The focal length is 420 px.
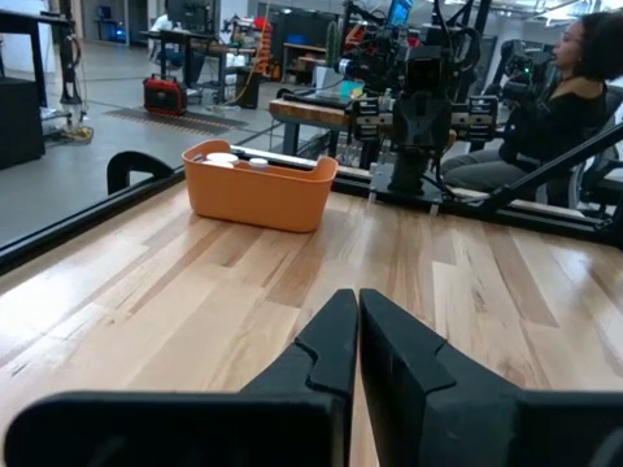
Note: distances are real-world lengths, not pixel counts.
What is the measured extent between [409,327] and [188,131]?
4.589 meters

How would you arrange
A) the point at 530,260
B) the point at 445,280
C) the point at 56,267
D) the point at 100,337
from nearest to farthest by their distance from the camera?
the point at 100,337
the point at 56,267
the point at 445,280
the point at 530,260

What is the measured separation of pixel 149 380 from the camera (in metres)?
0.301

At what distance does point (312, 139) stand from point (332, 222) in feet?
5.062

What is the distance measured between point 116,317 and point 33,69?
165.15 inches

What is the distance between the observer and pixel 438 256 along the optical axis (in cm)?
55.2

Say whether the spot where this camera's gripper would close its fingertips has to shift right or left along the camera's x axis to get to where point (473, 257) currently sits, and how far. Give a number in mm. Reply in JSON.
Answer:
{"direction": "right", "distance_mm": 205}

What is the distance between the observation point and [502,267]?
1.778 ft

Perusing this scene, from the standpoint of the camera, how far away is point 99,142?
146.25 inches

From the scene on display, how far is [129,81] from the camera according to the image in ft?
17.918

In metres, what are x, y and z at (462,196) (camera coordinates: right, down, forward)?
(0.263, -0.064, 0.721)

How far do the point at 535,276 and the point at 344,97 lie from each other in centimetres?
150.7

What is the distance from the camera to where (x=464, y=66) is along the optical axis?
0.592m

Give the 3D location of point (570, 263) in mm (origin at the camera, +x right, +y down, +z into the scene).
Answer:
(368, 43, 582)

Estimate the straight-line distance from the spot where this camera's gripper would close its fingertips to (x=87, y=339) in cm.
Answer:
29.7

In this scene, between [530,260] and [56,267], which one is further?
[530,260]

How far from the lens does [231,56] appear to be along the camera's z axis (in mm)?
5397

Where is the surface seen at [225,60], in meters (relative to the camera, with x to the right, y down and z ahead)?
(-1.066, -2.151, 5.259)

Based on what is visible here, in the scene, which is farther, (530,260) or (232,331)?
(530,260)

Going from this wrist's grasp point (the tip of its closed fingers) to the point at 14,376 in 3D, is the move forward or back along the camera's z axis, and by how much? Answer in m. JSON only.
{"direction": "forward", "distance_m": 0.180}

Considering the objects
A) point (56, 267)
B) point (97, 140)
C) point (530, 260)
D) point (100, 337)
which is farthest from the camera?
point (97, 140)

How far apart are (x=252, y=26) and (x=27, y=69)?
2.430m

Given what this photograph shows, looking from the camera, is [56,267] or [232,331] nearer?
[232,331]

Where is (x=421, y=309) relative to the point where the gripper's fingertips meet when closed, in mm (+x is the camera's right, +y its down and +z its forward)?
(100, 58, 320)

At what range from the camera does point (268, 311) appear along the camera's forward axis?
1.289 ft

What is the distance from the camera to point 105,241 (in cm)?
47.4

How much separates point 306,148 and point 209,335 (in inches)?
70.34
